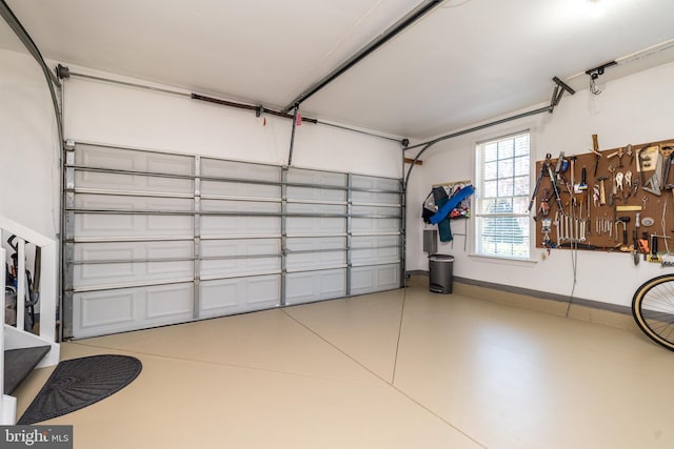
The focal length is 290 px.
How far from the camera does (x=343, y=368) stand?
8.66 ft

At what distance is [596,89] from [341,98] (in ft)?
11.0

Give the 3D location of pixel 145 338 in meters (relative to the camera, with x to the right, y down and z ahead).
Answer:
(-2.21, 1.31, 3.37)

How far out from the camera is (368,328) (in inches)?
145

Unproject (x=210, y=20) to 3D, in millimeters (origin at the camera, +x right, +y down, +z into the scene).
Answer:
(-1161, -1869, 2666)

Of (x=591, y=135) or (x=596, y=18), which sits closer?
(x=596, y=18)

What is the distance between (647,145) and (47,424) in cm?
616

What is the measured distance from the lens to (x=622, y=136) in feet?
11.9

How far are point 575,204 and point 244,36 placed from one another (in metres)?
4.64

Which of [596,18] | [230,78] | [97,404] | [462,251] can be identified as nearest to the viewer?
[97,404]

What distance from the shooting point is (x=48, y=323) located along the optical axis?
271cm

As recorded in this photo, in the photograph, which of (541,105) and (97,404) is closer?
(97,404)

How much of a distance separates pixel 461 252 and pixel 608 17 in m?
3.76

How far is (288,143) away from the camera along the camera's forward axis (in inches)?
186

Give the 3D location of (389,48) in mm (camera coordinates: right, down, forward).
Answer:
(549, -1854, 3072)

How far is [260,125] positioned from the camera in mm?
4500

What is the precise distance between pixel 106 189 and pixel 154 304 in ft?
5.01

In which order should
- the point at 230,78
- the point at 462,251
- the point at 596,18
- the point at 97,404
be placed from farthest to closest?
the point at 462,251
the point at 230,78
the point at 596,18
the point at 97,404

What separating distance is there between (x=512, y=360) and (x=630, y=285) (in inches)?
83.6

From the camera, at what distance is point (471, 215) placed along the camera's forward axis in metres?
5.34

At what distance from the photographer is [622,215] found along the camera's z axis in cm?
361

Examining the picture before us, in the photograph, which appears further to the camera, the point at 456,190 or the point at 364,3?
the point at 456,190

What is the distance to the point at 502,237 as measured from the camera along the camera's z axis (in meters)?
5.00
